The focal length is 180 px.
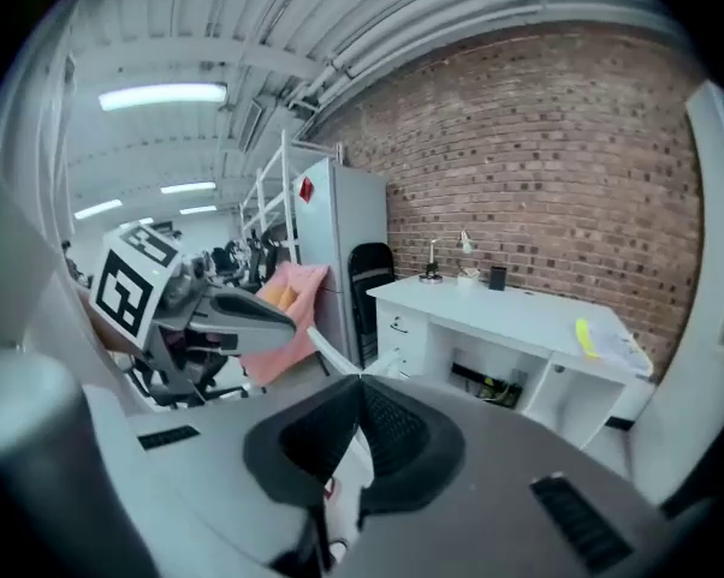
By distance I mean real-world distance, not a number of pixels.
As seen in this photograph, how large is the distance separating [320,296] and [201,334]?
4.048 ft

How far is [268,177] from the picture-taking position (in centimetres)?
188.6

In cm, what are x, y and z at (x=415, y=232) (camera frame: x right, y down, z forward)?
(40.8, -43.2, 132.2)

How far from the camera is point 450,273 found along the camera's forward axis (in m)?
1.191

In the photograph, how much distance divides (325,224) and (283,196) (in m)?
0.658

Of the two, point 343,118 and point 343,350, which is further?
point 343,118

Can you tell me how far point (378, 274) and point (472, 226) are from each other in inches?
28.52

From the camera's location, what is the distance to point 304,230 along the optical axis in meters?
1.319

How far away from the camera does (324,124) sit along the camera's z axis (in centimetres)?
177.8

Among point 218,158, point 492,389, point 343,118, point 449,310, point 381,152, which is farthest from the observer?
point 218,158

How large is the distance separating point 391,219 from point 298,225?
763 mm

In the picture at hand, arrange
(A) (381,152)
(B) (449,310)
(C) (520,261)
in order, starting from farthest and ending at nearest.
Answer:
(A) (381,152) > (C) (520,261) > (B) (449,310)

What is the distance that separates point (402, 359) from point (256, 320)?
0.953 meters

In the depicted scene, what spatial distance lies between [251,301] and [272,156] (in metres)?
3.846

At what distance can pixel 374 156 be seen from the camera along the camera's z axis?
140.0cm

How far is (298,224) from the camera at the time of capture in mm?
1369

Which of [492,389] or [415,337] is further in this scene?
[492,389]

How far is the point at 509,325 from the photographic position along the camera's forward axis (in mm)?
541

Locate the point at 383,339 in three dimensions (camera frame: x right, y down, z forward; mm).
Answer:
(124, 300, 1051)

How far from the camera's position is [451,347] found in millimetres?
1140

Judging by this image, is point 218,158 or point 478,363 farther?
point 218,158

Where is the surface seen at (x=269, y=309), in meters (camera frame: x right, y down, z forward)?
(-0.110, 0.025, 0.204)

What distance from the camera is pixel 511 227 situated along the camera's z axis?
828 millimetres
